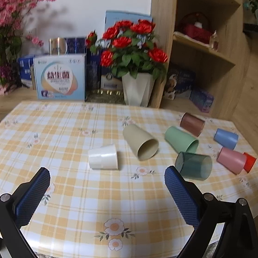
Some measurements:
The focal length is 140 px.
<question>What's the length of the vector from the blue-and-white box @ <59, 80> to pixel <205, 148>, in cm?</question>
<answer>72.7 cm</answer>
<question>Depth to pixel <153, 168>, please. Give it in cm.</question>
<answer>37.6 cm</answer>
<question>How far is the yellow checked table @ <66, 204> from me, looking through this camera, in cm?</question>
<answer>24.6 cm</answer>
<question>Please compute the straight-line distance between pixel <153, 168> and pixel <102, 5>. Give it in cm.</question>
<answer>93.7 cm</answer>
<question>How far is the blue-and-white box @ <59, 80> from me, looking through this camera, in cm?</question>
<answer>62.3 cm</answer>
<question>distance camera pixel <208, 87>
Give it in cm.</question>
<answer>82.6 cm</answer>
